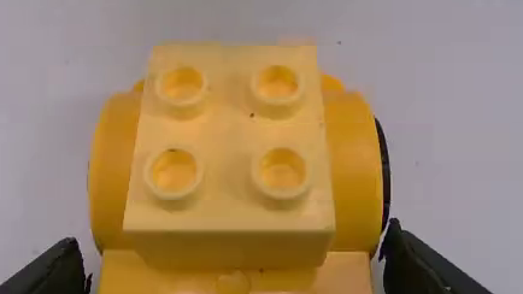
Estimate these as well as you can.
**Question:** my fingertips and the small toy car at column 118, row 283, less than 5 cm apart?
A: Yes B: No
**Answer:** A

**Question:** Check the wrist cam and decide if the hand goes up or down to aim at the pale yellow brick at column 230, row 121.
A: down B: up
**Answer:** B

